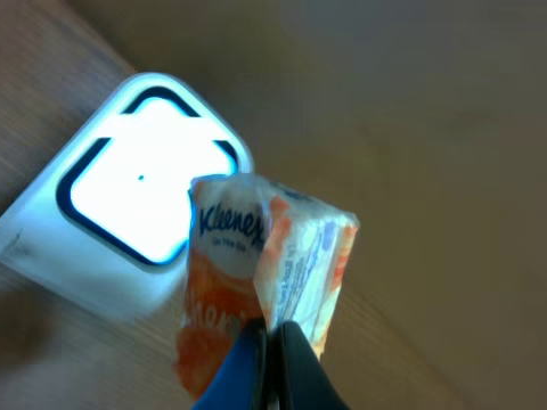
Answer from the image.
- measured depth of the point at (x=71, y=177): 0.172 m
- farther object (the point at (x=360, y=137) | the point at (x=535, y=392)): the point at (x=535, y=392)
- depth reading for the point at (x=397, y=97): 0.229 m
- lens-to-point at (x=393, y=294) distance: 0.405 m
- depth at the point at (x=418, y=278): 0.366 m
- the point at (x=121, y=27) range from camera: 0.268 m
